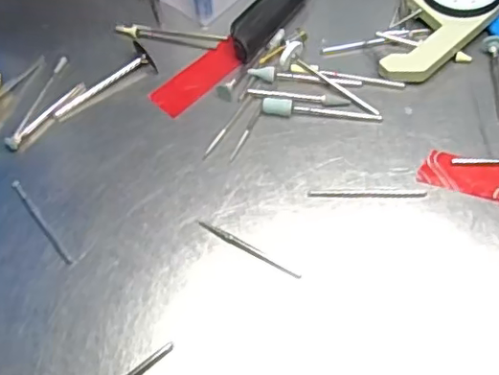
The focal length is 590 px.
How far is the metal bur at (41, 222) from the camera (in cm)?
21.3
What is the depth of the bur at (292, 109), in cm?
24.2
